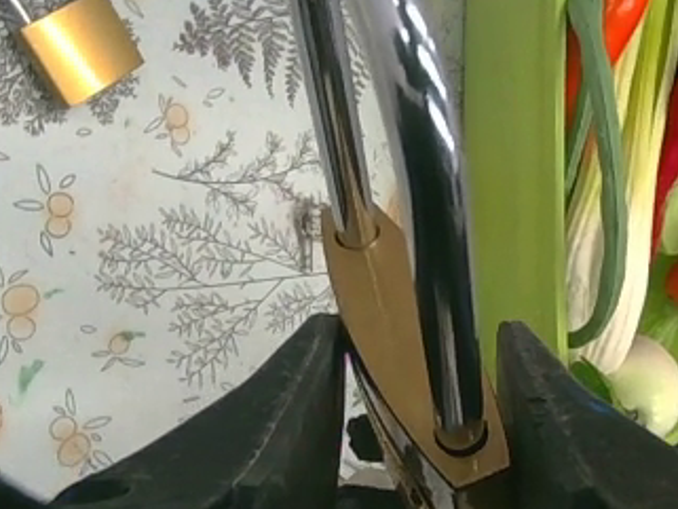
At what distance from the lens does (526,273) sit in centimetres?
42.6

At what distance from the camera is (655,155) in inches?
18.97

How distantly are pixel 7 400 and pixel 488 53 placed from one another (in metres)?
0.29

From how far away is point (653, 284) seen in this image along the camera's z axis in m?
0.60

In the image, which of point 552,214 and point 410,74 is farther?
point 552,214

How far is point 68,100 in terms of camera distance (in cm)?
30.2

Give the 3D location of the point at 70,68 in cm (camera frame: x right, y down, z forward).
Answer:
(-9.3, -6.5, 30.0)

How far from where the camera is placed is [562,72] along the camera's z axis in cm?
40.0

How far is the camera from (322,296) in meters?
0.41

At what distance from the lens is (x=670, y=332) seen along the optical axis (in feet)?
1.96

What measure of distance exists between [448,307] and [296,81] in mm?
305

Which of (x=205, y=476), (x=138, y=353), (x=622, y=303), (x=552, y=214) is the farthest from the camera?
(x=622, y=303)

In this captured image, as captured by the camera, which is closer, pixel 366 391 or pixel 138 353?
pixel 366 391

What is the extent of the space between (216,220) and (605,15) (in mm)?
236

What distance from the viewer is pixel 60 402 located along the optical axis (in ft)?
1.04

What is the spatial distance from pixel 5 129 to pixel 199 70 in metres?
0.09

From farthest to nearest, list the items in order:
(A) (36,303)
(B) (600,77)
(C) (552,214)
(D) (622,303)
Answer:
(D) (622,303) → (C) (552,214) → (B) (600,77) → (A) (36,303)

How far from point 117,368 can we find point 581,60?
248mm

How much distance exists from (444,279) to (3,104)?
24.4 cm

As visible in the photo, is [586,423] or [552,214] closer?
[586,423]

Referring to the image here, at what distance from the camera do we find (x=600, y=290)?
39.5 cm

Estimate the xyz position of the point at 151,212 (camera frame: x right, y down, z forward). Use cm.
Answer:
(-7.4, -1.7, 33.9)

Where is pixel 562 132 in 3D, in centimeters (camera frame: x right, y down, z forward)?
(11.2, -6.1, 40.2)
